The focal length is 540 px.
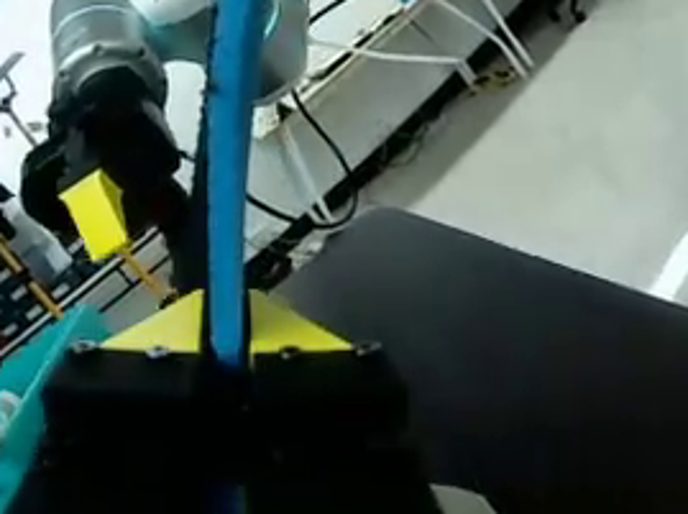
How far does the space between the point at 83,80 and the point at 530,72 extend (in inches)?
114.85

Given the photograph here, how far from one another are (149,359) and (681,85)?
2121mm

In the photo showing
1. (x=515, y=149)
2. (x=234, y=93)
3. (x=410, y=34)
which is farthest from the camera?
(x=410, y=34)

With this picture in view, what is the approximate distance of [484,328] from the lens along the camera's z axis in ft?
1.295

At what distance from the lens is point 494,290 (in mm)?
424

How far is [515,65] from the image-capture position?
9.448ft

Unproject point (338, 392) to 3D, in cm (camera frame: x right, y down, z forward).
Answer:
(0.0, 2.2, 8.4)

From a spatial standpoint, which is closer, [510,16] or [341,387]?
[341,387]

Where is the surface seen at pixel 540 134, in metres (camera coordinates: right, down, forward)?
(0.899, -0.489, 2.276)

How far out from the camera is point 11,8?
2.555m

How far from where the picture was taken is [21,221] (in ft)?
8.357

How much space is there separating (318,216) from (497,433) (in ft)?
10.190

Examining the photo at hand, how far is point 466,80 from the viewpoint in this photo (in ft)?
11.103

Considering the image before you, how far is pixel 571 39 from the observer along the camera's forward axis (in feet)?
8.817

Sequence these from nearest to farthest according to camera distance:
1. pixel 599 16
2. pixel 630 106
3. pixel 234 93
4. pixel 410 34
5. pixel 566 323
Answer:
pixel 234 93
pixel 566 323
pixel 630 106
pixel 599 16
pixel 410 34

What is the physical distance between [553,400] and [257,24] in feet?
0.949

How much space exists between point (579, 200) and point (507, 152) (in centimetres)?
71.4

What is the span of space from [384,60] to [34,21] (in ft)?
7.258

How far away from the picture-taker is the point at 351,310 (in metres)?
0.560

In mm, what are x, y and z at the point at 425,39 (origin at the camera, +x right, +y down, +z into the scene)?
(567, -1352, 3252)

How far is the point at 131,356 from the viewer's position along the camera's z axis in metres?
0.084

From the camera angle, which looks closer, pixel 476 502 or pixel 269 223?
pixel 476 502

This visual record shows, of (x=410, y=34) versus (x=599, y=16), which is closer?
(x=599, y=16)
